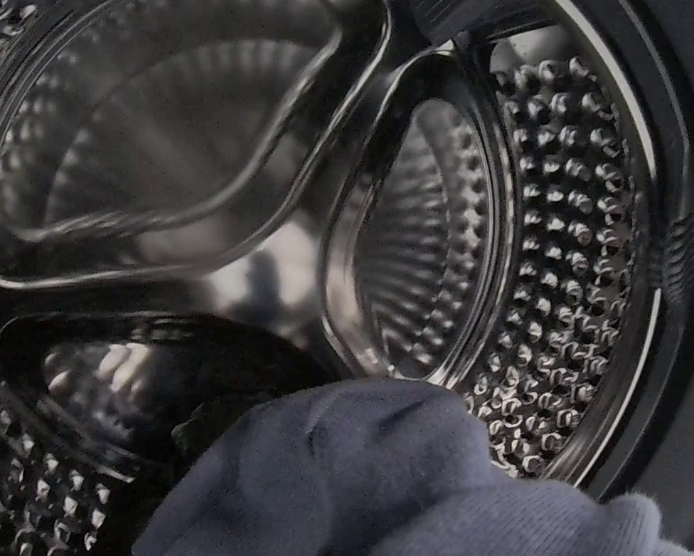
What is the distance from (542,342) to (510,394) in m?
0.063

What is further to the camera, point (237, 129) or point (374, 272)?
point (374, 272)

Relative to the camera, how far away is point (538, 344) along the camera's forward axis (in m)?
0.316

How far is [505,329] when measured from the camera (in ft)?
1.182

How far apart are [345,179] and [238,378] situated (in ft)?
0.635

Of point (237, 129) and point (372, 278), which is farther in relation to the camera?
point (372, 278)

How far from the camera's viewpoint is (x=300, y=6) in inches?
10.05

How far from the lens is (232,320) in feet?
0.932

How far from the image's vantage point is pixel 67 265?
0.245 meters

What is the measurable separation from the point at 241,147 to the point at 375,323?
0.620ft

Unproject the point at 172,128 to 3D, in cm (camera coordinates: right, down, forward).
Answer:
(-12.6, -10.7, 24.8)

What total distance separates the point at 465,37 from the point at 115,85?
280mm

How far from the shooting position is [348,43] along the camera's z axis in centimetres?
27.4

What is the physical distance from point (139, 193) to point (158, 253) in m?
0.045

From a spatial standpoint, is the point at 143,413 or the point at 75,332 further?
the point at 143,413

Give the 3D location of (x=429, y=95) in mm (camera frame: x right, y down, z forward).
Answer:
(69, -163, 307)

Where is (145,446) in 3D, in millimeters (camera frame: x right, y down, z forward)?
(-208, 163, 330)

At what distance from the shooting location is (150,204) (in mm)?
249

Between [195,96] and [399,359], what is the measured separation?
0.298 metres

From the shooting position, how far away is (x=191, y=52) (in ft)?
0.800

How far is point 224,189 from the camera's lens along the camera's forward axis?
0.257 meters
